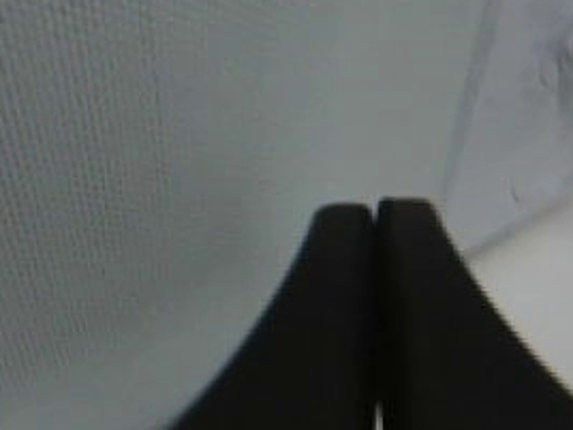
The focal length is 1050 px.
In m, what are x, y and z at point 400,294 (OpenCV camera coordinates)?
(0.010, 0.007, 0.098)

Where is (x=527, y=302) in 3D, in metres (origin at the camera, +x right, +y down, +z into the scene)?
(0.072, 0.026, 0.316)

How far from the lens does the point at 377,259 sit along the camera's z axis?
10.6 cm

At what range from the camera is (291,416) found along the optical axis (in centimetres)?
8.0

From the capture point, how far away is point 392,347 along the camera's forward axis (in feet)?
0.313

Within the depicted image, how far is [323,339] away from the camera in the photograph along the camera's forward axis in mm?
91

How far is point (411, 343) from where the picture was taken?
0.090m

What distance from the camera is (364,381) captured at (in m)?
0.094

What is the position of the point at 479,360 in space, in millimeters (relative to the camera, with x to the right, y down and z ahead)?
(16, 12, 86)

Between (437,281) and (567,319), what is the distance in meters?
0.227

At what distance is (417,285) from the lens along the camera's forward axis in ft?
0.322

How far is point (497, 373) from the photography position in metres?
0.085

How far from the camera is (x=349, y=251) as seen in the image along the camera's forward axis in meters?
0.106
